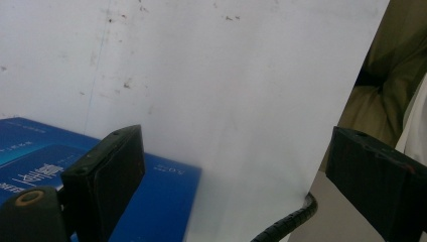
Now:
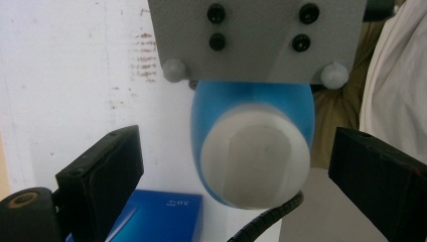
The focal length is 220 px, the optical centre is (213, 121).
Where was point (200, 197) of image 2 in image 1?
[200, 170]
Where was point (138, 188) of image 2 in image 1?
hidden
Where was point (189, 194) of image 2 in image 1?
[186, 164]
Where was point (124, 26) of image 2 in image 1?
out of view
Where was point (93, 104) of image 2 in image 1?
[82, 9]
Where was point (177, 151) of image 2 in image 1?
[184, 102]
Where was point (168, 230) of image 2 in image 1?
[155, 199]
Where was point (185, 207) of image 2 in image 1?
[180, 177]
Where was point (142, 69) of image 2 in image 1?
out of view
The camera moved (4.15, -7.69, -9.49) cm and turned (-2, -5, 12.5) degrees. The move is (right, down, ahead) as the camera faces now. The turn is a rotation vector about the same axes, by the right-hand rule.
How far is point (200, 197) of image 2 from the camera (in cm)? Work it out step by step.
Same point in image 1: (200, 170)
Lens distortion: small
Without the rotation = (200, 170) rotated by (2, 5, -12.5) degrees = (229, 162)
Parallax in y = 162 − 197 = -35 px
Pixels from centre = 162 − 121 = 41 px
Depth = (focal length × move down − pixels from centre × move ahead) / parallax = (220 × (-7.69) − 41 × (-9.49)) / (-35) = (-1691.8 − (-389.09)) / (-35) = -1302.71 / (-35) = 37.2 cm
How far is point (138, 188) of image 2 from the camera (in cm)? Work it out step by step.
Same point in image 1: hidden, so can't triangulate
Estimated depth ≈ 38.4 cm
